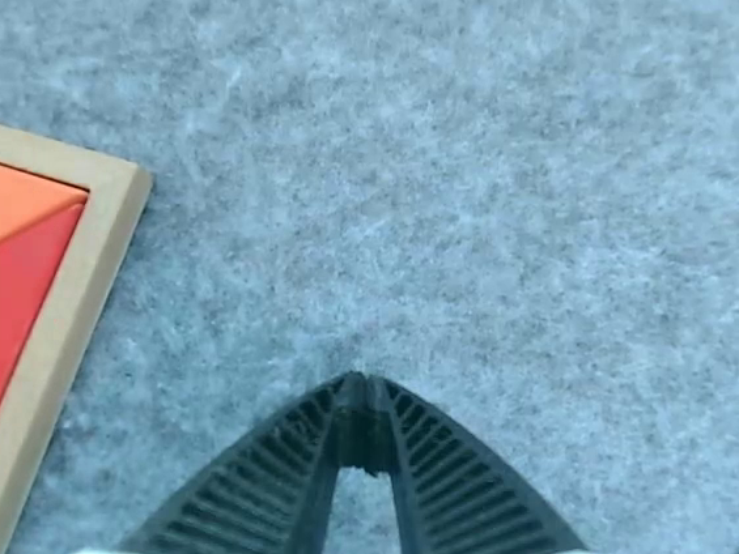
| farther from lens, the spot at (x=505, y=429) or the spot at (x=132, y=282) | The spot at (x=132, y=282). |
| the spot at (x=318, y=46) vs the spot at (x=242, y=515) nearer | The spot at (x=242, y=515). |
| range to the spot at (x=717, y=505) | 12.1 cm. |
| deeper of the spot at (x=391, y=514) and the spot at (x=258, y=461) | The spot at (x=391, y=514). |
| line length the spot at (x=132, y=282) to the spot at (x=318, y=46) | 7.9 cm. |
